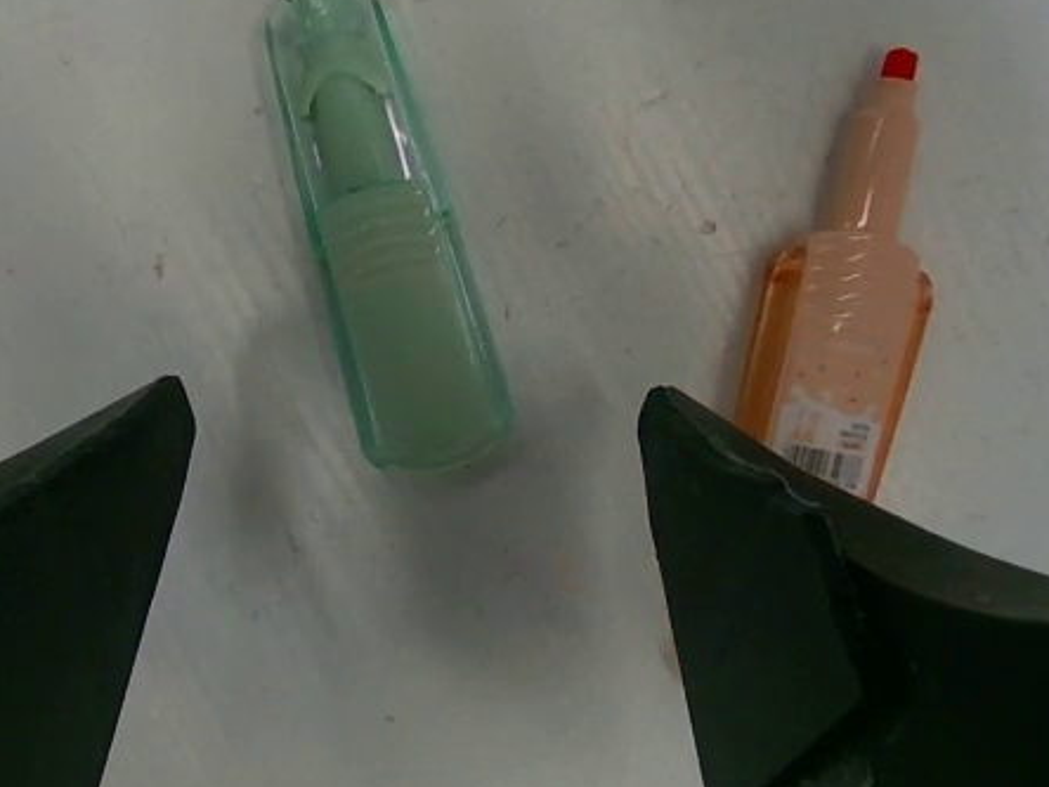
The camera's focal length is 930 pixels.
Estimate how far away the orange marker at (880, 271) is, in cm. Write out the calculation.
Real size ≈ 2.4 cm
Opposite edges: (790, 245), (931, 286)
Size in pixels = √((931 − 790)² + (286 − 245)²) = 147 px
Distance from the camera = focal length × real size ÷ size in pixels = 930 × 2.4 ÷ 147 = 15.2 cm
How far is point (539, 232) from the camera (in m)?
0.165
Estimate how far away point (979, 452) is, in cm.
16.4
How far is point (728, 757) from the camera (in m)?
0.102
